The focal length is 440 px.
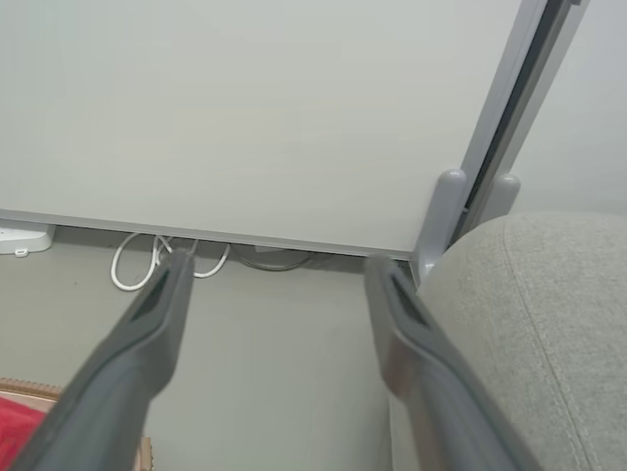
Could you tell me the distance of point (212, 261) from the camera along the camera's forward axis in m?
0.778

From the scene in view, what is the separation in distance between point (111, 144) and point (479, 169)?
0.548m

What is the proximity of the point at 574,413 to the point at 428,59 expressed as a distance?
442 millimetres

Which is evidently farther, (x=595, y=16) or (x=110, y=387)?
(x=595, y=16)

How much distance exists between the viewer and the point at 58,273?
710mm

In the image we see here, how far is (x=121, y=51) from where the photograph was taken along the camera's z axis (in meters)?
0.540

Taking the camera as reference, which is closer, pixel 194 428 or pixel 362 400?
pixel 194 428

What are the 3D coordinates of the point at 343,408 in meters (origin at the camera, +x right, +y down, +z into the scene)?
(0.040, 0.237, 0.592)

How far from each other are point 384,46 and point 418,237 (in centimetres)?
31.4

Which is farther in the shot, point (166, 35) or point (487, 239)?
point (166, 35)

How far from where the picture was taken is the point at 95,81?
564mm

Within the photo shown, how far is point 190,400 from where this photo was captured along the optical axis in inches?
22.29

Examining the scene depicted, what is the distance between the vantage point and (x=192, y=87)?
22.43 inches

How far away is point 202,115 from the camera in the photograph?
59.4cm

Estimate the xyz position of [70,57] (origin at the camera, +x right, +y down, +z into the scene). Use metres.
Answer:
(-0.320, -0.235, 0.544)

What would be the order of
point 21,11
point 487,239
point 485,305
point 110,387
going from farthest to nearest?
1. point 21,11
2. point 487,239
3. point 485,305
4. point 110,387

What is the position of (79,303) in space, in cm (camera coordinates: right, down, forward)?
(-37.7, 10.9, 66.5)

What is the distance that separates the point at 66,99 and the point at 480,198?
622 millimetres

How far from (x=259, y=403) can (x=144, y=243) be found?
1.278 ft

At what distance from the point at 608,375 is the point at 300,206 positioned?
19.59 inches

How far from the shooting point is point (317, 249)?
0.744 meters

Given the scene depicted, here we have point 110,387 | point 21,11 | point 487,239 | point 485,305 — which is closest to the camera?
point 110,387

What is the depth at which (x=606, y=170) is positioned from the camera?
25.20 inches
